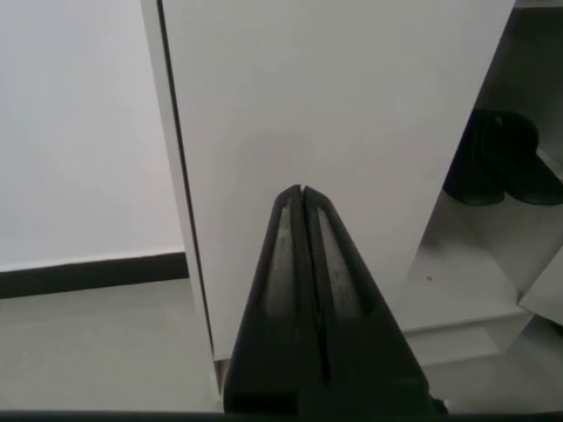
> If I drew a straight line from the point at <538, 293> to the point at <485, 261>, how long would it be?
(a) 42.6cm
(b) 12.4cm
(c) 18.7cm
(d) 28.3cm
b
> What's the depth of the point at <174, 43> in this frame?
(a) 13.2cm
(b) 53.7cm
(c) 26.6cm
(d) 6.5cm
c
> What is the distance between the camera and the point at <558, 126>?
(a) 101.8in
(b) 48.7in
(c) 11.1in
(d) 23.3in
d
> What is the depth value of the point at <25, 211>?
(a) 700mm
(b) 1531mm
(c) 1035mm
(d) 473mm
a
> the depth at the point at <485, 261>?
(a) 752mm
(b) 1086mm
a
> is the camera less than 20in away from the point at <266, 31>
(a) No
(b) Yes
b
